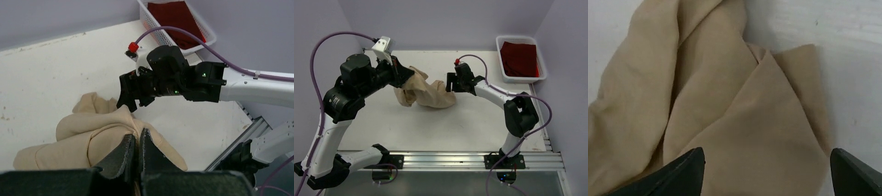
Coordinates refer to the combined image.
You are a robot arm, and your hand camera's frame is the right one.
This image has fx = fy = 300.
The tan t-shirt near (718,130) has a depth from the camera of 21.1 centimetres.
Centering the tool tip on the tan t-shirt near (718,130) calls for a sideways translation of 3.5 centimetres to the left.
